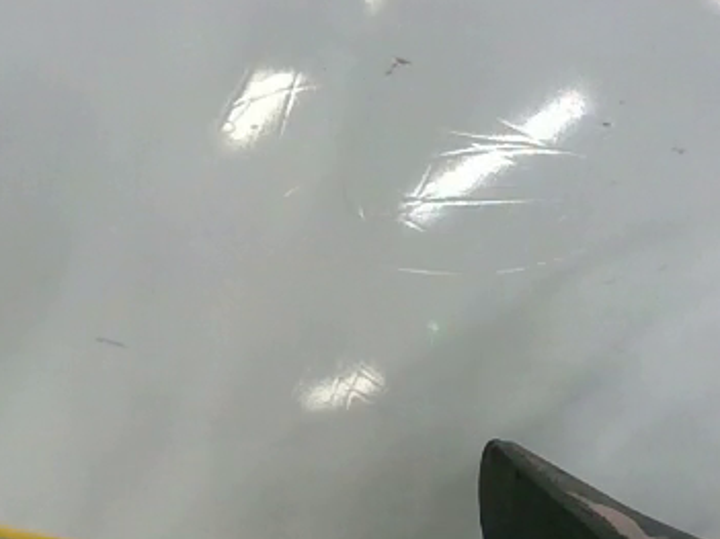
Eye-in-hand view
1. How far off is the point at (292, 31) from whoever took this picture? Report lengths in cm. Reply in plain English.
25cm from the camera.
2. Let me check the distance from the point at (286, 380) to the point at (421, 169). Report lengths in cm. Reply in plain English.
Roughly 8cm.
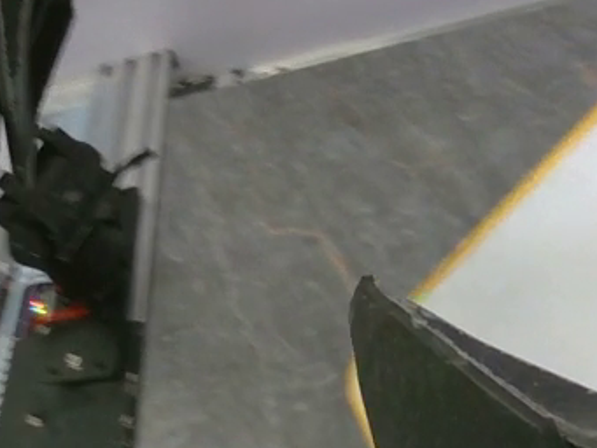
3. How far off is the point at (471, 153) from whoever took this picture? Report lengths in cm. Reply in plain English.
63cm from the camera.
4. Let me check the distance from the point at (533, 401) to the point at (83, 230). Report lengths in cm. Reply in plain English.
Roughly 48cm.
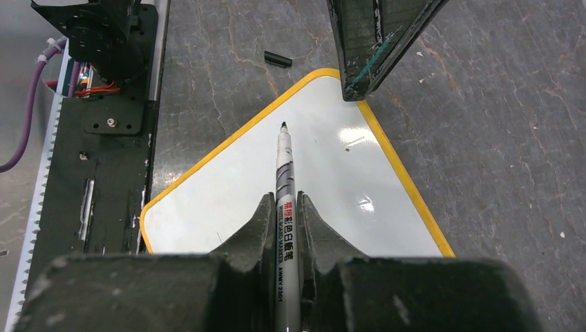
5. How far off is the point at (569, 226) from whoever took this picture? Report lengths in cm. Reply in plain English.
41cm from the camera.
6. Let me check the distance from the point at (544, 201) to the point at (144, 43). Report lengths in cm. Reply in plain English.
Roughly 60cm.
